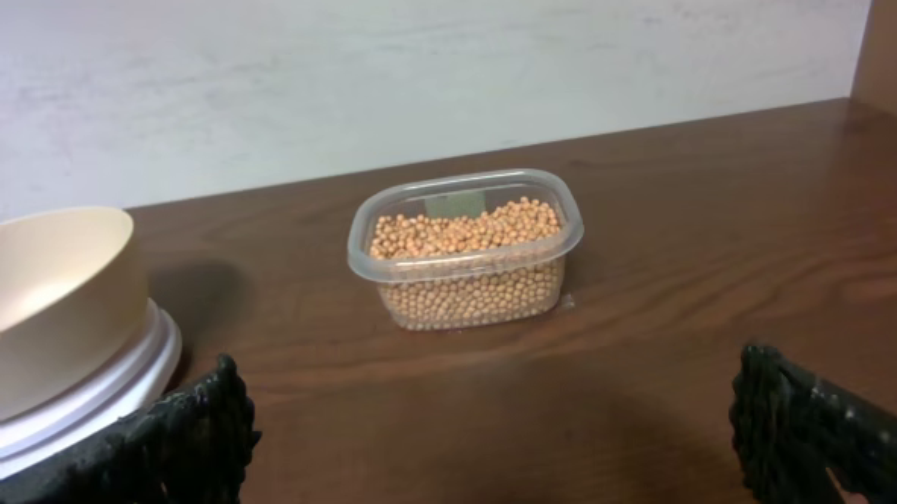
Does reaching the bowl at (82, 292) mean moving the hand left or right?
left
Tell me how much farther the gripper must advance to line up with the bowl at (82, 292). I need it in inches. Roughly is fine.
6 inches
